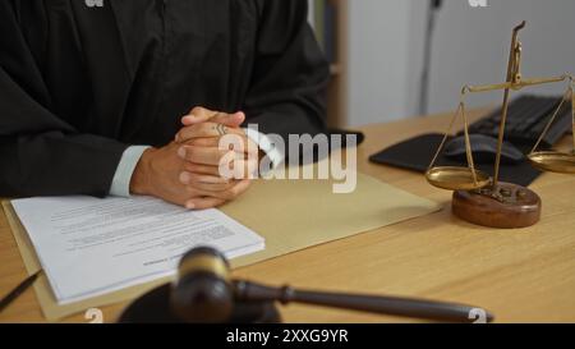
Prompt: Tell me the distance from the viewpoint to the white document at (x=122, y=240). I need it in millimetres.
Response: Approximately 895 mm.

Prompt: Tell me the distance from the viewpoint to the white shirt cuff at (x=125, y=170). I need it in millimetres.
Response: Approximately 1043 mm.

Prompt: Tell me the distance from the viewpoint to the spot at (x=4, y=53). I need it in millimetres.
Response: Approximately 1093 mm.

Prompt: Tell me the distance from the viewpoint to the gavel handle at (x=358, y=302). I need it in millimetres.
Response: Approximately 676 mm.

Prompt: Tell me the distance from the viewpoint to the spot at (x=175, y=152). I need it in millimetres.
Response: Approximately 1050 mm.

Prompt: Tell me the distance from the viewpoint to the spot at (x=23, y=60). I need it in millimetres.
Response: Approximately 1098 mm.

